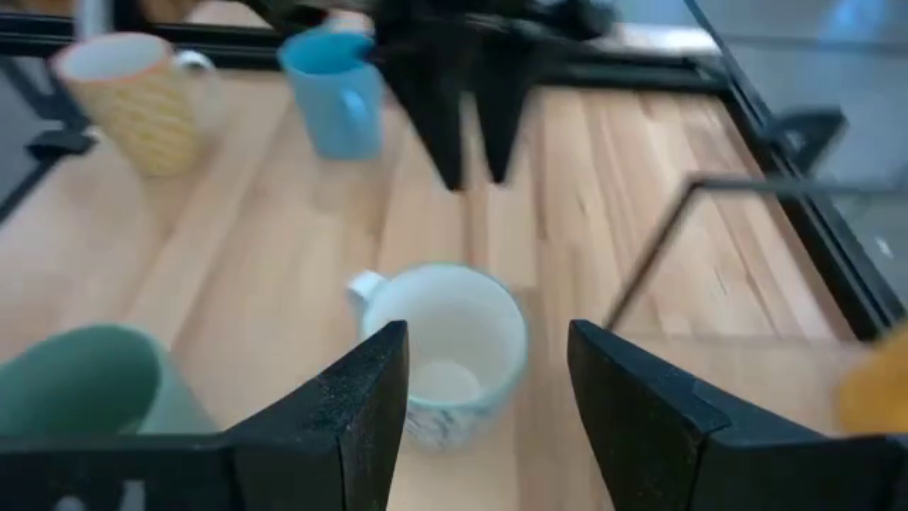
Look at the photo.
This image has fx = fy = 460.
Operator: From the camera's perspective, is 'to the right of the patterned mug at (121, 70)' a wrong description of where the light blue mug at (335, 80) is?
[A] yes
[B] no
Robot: B
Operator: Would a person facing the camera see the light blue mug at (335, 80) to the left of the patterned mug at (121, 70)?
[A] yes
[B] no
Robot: A
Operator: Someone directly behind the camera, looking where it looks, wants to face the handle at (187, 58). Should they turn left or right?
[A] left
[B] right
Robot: A
